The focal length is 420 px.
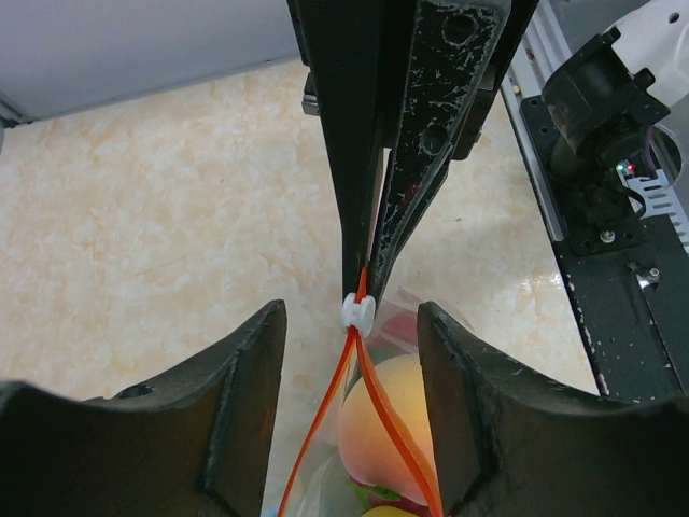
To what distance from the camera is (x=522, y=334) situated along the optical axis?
407mm

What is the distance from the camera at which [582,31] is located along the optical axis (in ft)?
1.696

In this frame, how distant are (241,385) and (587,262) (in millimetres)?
420

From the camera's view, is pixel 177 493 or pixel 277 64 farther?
pixel 277 64

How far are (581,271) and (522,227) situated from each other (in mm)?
72

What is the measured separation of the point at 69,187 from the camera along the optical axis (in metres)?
0.568

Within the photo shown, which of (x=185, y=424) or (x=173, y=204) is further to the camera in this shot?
(x=173, y=204)

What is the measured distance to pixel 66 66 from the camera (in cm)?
61.2

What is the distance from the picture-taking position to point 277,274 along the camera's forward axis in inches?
18.61

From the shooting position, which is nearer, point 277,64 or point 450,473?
point 450,473

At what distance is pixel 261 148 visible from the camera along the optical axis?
0.538 m

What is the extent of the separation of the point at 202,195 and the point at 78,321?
209mm

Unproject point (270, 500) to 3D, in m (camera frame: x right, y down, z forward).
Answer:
(-0.075, 0.227, 0.393)

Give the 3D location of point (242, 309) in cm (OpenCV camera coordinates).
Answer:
(-11.9, 5.6, 46.5)

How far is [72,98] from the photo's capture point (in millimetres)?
648

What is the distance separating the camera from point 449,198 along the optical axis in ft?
1.540

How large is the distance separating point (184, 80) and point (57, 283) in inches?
12.98
